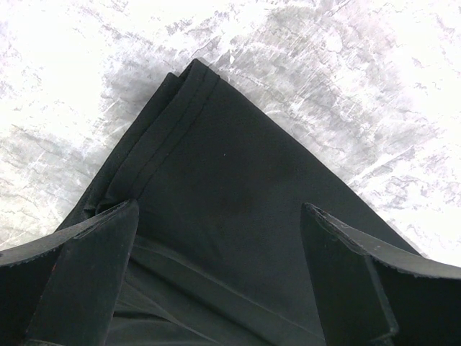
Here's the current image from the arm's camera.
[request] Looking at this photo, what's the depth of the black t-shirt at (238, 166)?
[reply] 16 centimeters
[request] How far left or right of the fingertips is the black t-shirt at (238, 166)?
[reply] right: 1 centimeter
